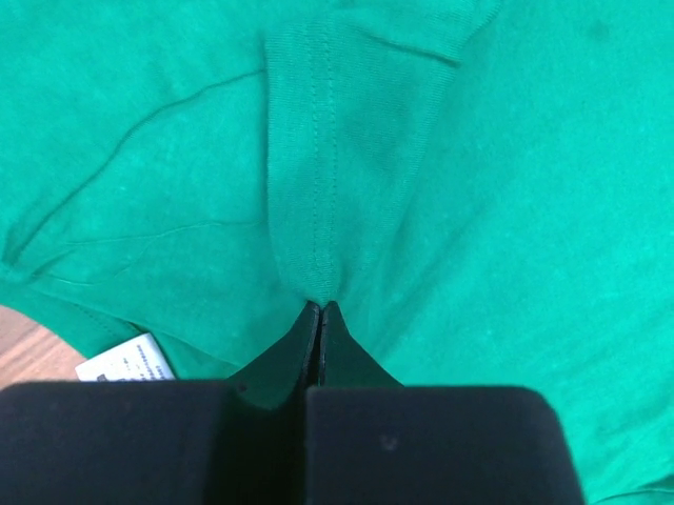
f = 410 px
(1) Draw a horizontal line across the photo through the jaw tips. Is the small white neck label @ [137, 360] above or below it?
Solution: Below.
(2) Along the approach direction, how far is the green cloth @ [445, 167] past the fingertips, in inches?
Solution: 2.0 in.
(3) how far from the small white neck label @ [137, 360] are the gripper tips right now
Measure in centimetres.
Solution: 9.1 cm.
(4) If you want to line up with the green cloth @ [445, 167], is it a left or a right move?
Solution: Right.
